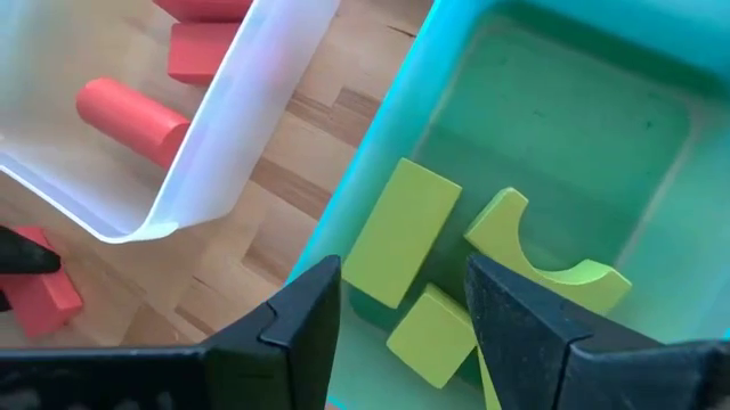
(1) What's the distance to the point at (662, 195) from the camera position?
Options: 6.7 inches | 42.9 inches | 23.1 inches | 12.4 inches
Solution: 6.7 inches
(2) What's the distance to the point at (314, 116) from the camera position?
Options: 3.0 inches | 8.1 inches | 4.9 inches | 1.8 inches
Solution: 8.1 inches
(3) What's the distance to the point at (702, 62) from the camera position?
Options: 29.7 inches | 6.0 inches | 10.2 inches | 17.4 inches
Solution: 6.0 inches
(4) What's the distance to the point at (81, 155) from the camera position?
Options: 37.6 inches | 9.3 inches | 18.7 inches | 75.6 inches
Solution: 9.3 inches
